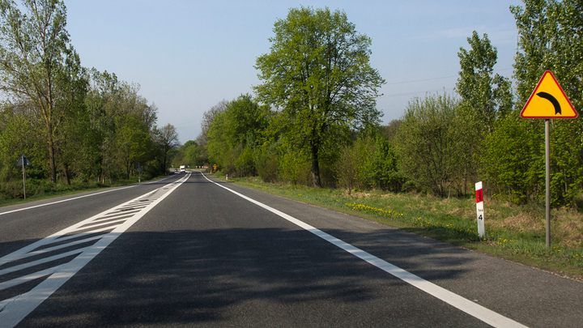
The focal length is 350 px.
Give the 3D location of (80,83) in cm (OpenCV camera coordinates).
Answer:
(-2157, -828, 3600)

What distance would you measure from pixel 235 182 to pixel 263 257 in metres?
38.7

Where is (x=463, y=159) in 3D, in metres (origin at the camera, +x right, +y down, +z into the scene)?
(7.58, -0.21, 15.50)

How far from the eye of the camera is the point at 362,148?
68.6 feet

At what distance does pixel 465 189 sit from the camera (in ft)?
55.0

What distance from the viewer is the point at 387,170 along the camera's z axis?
19188mm

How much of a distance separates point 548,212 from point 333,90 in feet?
58.3

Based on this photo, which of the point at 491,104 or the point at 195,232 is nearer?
the point at 195,232

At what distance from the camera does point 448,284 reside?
3869mm

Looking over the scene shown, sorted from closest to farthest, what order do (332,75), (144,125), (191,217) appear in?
(191,217) → (332,75) → (144,125)

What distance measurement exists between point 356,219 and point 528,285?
5.44 m

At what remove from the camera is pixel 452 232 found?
7066 mm

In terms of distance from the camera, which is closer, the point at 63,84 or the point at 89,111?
the point at 63,84

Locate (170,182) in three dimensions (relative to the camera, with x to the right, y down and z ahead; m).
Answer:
(-13.87, 2.13, 40.34)

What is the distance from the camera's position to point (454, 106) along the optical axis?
15.8 meters

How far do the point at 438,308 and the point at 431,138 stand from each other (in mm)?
13672

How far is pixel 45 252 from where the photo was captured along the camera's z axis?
5461 millimetres

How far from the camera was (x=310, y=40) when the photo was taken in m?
23.0

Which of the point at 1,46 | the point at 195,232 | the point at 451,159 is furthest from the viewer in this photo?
the point at 1,46

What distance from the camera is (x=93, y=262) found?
15.8 ft

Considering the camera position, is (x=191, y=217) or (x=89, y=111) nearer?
(x=191, y=217)

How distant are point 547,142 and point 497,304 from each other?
3.71 metres

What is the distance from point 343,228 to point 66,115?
113 feet
